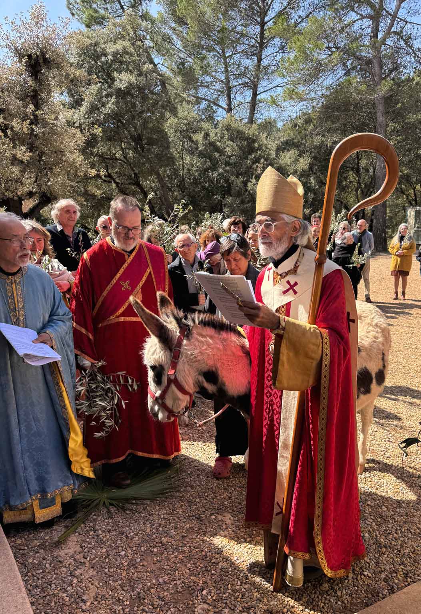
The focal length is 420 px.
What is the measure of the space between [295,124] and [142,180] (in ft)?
34.6

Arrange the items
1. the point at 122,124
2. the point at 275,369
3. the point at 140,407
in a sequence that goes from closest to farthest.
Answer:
the point at 275,369
the point at 140,407
the point at 122,124

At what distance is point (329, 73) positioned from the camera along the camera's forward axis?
69.9ft

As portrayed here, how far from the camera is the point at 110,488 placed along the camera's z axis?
12.5 feet

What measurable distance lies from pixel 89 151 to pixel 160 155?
3528mm

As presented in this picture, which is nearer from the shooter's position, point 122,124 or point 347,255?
point 347,255

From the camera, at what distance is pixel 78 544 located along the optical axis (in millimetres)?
3174

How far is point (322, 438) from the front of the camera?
91.5 inches

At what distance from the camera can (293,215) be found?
251cm

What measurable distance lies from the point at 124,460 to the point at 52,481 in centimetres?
72

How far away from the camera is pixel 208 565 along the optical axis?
2922 mm

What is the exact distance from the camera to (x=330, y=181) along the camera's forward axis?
2320mm

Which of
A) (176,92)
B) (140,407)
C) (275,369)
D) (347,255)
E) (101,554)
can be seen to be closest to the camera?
(275,369)

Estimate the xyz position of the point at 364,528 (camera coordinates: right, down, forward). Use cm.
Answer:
(120, 172, 327)

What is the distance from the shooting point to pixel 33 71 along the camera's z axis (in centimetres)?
1623

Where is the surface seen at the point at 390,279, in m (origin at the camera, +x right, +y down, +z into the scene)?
(6.92, -1.08, 16.20)

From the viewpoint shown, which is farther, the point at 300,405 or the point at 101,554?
the point at 101,554

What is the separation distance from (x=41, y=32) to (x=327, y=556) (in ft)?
64.0

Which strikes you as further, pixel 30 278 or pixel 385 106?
pixel 385 106

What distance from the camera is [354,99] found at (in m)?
21.7

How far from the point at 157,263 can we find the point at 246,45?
2680 centimetres

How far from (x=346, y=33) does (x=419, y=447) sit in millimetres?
22889

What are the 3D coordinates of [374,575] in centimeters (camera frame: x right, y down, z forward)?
(109, 179, 281)
